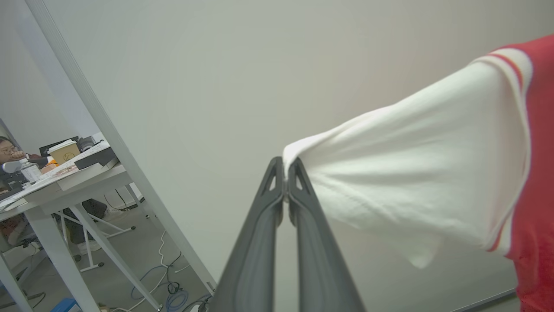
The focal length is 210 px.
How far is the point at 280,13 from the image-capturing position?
0.300m

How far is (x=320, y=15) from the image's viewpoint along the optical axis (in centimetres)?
30.1

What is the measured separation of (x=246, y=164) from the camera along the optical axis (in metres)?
0.413

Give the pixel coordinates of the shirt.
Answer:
[415,173]

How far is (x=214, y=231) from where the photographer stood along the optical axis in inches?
18.19

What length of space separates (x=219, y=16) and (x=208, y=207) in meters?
0.350

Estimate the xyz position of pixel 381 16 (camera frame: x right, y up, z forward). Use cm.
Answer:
(15.2, 19.3, 30.0)

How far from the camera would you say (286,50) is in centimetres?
32.6

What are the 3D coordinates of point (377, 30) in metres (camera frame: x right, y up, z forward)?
(0.154, 0.181, 0.318)

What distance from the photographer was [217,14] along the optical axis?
30.0 centimetres

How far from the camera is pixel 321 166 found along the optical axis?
12.6 cm

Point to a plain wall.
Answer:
(216, 65)

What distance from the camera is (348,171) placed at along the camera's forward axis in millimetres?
134
